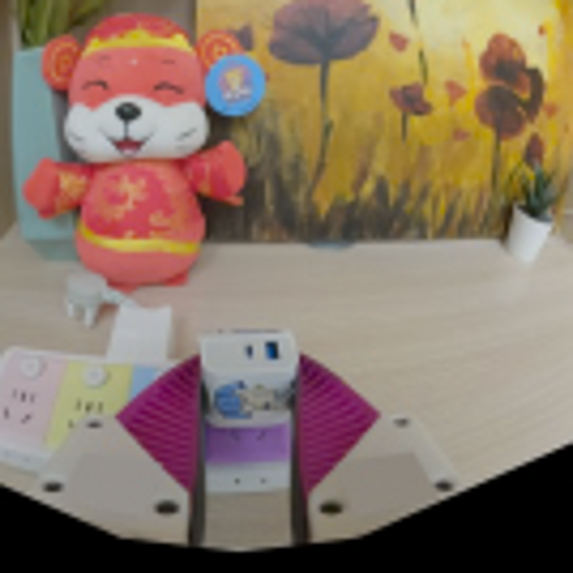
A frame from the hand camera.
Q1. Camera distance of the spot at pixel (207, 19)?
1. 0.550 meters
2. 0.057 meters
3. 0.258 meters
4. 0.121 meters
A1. 3

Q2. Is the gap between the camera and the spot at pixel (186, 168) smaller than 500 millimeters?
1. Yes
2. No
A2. 1

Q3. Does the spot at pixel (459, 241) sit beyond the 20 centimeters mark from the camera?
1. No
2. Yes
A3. 2

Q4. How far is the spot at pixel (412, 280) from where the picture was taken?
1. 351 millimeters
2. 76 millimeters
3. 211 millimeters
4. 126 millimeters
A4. 1

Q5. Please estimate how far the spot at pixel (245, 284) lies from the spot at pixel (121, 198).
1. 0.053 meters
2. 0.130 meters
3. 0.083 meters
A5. 2

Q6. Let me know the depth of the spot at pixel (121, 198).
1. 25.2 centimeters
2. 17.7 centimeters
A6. 1

